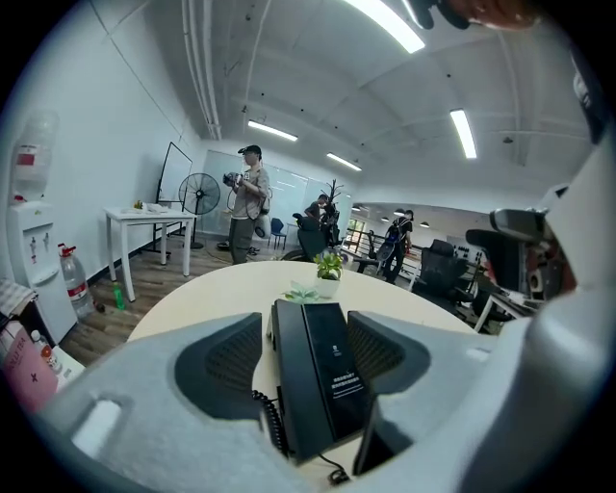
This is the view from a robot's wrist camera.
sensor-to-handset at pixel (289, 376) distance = 0.12 meters
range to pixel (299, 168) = 4.46 meters
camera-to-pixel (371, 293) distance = 0.59 meters
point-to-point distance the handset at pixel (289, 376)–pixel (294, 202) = 4.84 meters
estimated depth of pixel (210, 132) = 2.70 meters
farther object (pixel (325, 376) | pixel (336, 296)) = Pixel (336, 296)
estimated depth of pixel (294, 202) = 4.70 meters
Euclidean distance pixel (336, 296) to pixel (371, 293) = 0.20 meters
